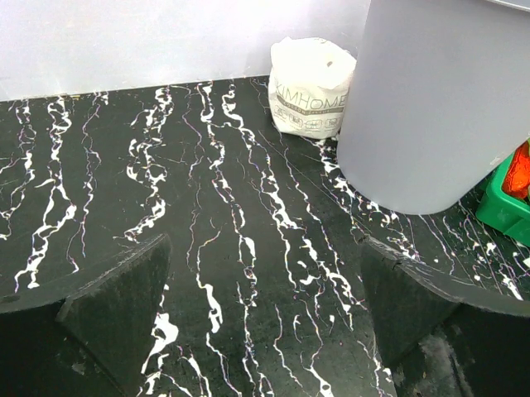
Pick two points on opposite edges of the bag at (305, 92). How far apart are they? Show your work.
True span ≈ 14.2 cm
Opposite edges: (297, 134), (317, 38)
Apparent span = √((317 − 297)² + (134 − 38)²) = 98 px
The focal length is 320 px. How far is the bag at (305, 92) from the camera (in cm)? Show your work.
Depth = focal length × true span ÷ apparent span = 320 × 14.2 ÷ 98 = 46.4 cm
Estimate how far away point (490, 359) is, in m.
0.061
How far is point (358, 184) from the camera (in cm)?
44.2
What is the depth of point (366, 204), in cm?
43.5
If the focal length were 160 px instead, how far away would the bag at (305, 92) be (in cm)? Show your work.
Depth = focal length × true span ÷ apparent span = 160 × 14.2 ÷ 98 = 23.2 cm
